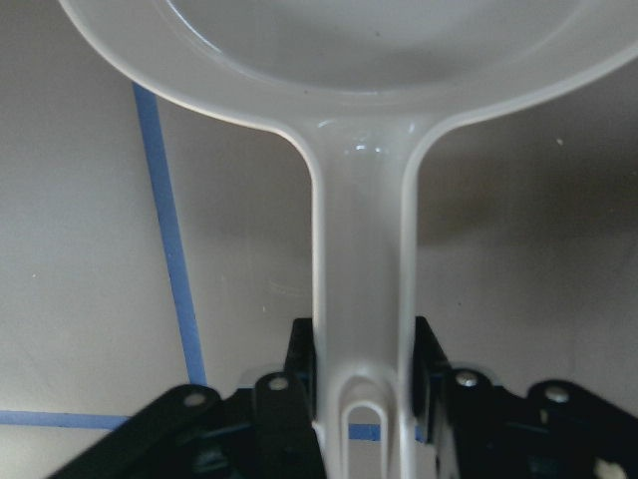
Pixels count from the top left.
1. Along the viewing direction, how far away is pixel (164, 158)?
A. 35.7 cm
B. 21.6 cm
B
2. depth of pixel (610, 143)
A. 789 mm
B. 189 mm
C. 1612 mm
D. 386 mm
B
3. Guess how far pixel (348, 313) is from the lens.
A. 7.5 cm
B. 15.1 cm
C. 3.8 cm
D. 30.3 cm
B
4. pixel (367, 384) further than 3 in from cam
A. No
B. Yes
B
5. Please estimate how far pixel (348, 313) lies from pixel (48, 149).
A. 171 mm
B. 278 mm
A
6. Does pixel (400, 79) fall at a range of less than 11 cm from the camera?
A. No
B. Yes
A
